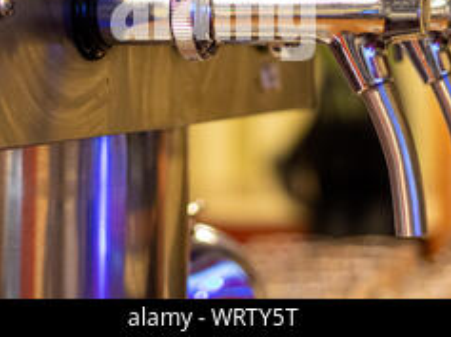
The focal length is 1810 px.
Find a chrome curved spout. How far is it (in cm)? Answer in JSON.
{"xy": [387, 126], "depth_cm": 75.7}
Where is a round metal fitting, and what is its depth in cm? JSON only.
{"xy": [193, 8], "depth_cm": 74.7}
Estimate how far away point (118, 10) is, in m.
0.766
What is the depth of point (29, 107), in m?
0.729
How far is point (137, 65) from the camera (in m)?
0.817
